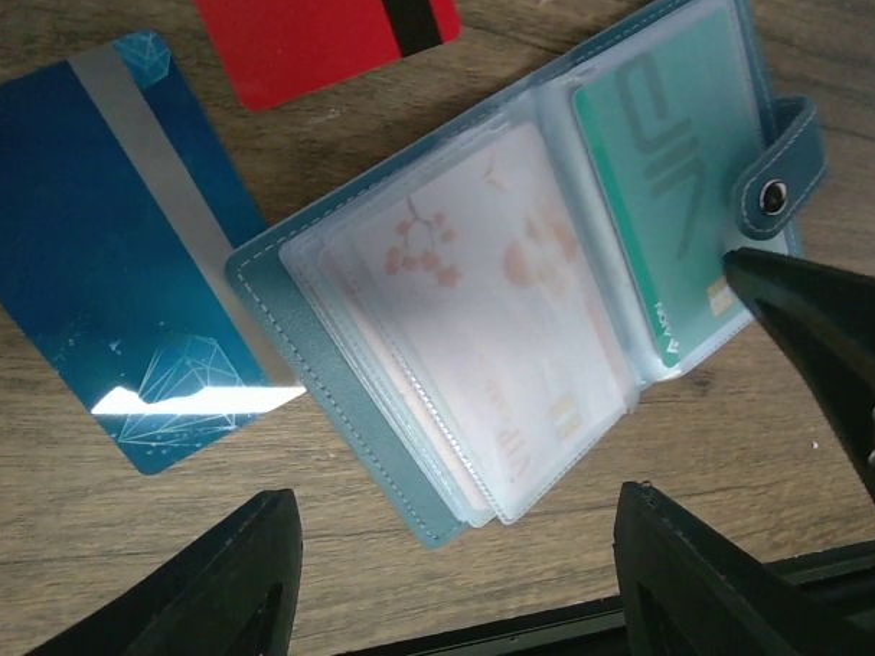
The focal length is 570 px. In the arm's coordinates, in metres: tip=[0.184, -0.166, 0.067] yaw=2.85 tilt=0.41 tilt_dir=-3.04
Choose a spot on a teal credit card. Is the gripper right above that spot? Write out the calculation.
Teal credit card: at (666, 108)
Going straight down, the gripper lands at: (384, 404)
Error right in the image ≈ 0.077 m
Error up in the image ≈ 0.070 m
Image right, in the arm's axes = (cos(yaw), sin(yaw)) = (cos(2.85), sin(2.85)) = (-0.958, 0.287)
Image up, in the arm's axes = (-sin(yaw), cos(yaw)) = (-0.287, -0.958)
Move = error right × image right + error up × image up = 0.077 × (-0.958, 0.287) + 0.070 × (-0.287, -0.958) = (-0.094, -0.045) m
Target = tip + move = (0.184, -0.166) + (-0.094, -0.045) = (0.090, -0.211) m
Length of the move = √((-0.094)² + (-0.045)²) = 0.104 m
Lined up (within 0.02 m)? 0.104 ≥ 0.02, so no
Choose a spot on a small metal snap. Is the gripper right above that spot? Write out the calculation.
Small metal snap: at (774, 193)
Going straight down, the gripper lands at: (384, 404)
Error right in the image ≈ 0.109 m
Error up in the image ≈ 0.048 m
Image right, in the arm's axes = (cos(yaw), sin(yaw)) = (cos(2.85), sin(2.85)) = (-0.958, 0.287)
Image up, in the arm's axes = (-sin(yaw), cos(yaw)) = (-0.287, -0.958)
Move = error right × image right + error up × image up = 0.109 × (-0.958, 0.287) + 0.048 × (-0.287, -0.958) = (-0.118, -0.015) m
Target = tip + move = (0.184, -0.166) + (-0.118, -0.015) = (0.066, -0.181) m
Length of the move = √((-0.118)² + (-0.015)²) = 0.119 m
Lined up (within 0.02 m)? 0.119 ≥ 0.02, so no
